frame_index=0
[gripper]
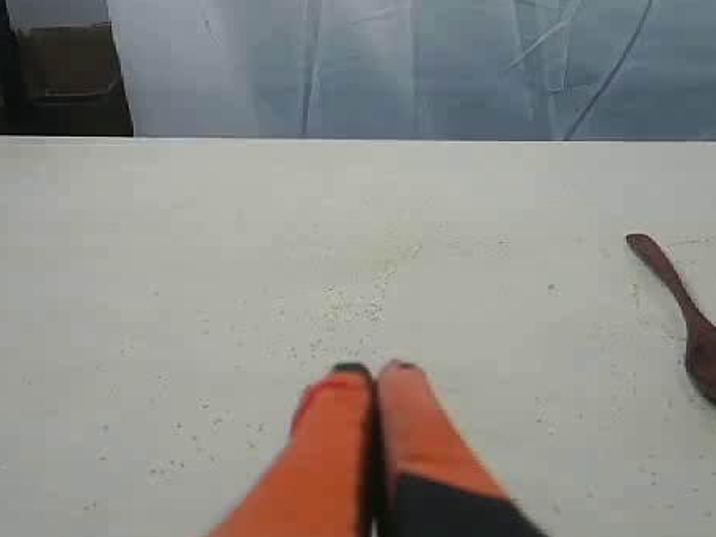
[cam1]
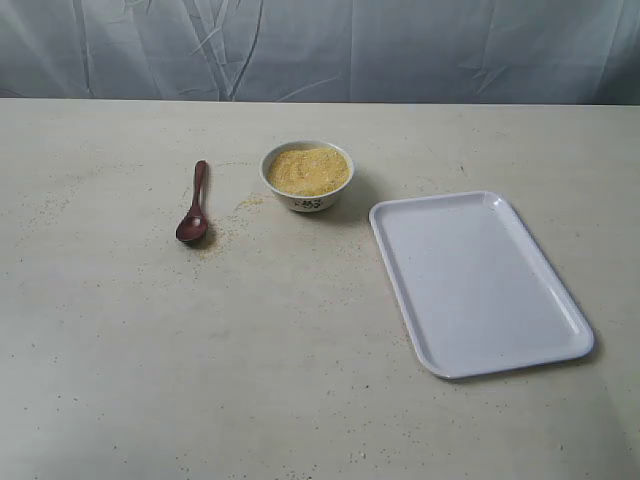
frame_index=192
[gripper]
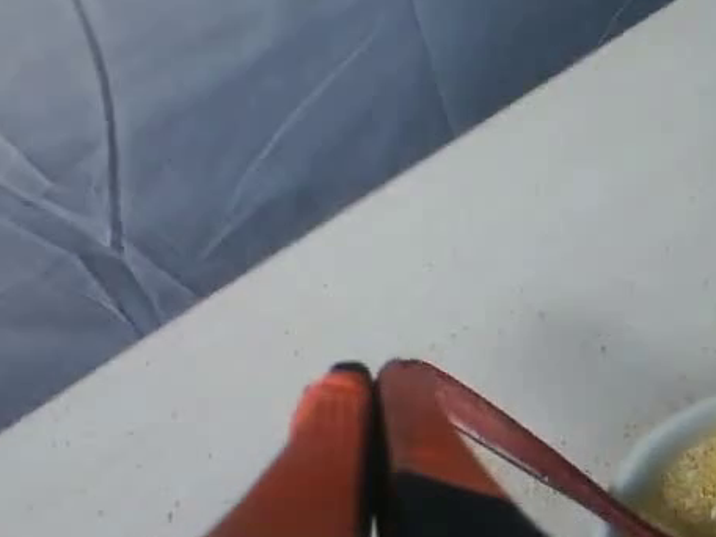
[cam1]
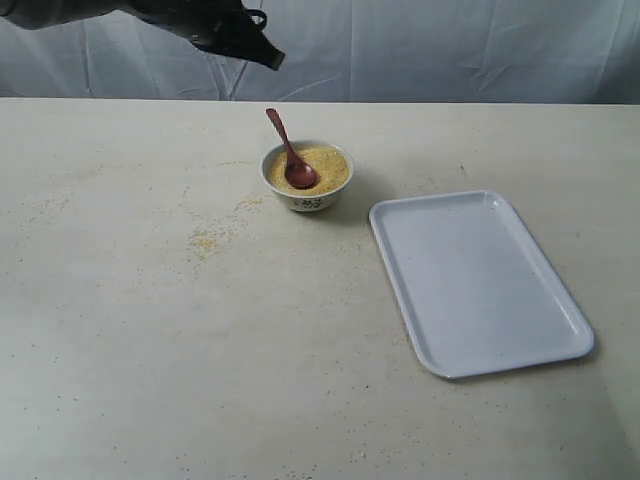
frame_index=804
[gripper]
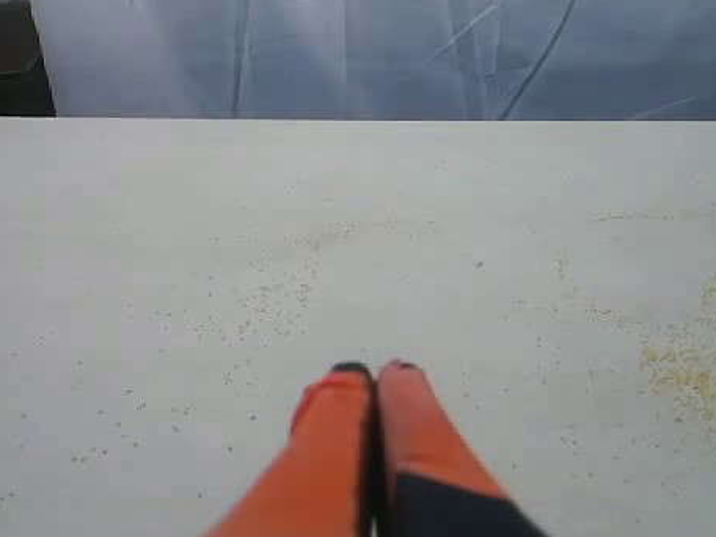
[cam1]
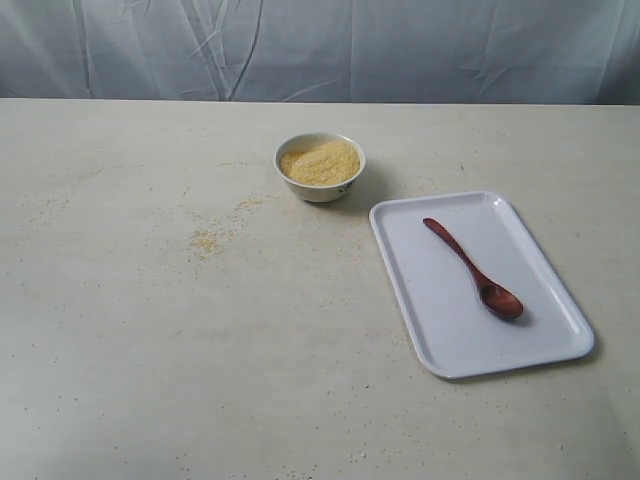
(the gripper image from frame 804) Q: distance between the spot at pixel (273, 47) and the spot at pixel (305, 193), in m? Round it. 0.28 metres
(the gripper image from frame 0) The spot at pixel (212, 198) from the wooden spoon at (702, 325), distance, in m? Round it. 0.37 metres
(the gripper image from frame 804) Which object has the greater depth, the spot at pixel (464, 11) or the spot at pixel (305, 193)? The spot at pixel (464, 11)
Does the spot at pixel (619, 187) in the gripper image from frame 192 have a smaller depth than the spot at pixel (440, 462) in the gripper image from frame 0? Nope
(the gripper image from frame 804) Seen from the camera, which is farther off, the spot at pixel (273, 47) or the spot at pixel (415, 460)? The spot at pixel (273, 47)
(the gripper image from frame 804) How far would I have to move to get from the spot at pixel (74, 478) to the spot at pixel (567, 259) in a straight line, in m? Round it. 0.31 metres
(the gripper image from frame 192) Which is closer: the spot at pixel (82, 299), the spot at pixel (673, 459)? The spot at pixel (673, 459)
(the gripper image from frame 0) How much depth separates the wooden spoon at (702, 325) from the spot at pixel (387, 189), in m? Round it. 0.18 metres
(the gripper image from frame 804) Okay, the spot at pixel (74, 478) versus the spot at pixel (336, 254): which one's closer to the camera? The spot at pixel (74, 478)
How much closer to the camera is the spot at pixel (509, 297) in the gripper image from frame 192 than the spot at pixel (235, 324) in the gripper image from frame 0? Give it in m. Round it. 0.12 metres
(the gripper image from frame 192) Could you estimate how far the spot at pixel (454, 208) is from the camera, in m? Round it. 0.38 metres
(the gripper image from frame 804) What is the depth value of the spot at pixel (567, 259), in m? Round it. 0.50 metres
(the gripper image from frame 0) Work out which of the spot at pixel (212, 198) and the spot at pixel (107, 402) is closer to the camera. The spot at pixel (107, 402)
